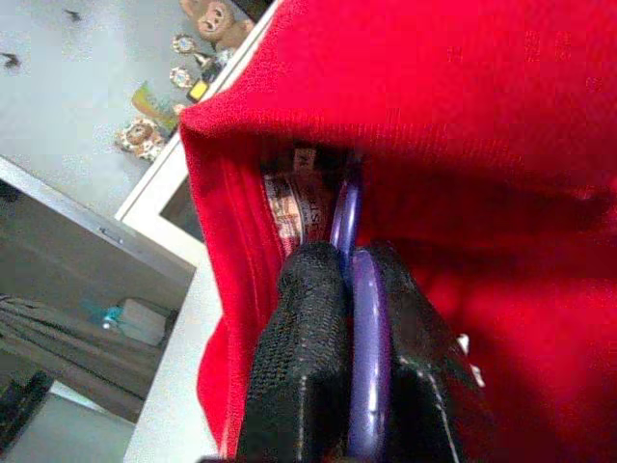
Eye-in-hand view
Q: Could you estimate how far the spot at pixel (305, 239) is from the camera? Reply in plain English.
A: The distance between the lens and the spot at pixel (305, 239) is 0.129 m.
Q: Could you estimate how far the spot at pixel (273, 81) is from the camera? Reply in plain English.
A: The distance between the lens and the spot at pixel (273, 81) is 0.092 m.
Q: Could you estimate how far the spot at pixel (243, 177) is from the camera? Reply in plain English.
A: The distance between the lens and the spot at pixel (243, 177) is 0.125 m.
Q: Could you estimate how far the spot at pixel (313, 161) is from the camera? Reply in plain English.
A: The distance between the lens and the spot at pixel (313, 161) is 0.124 m.
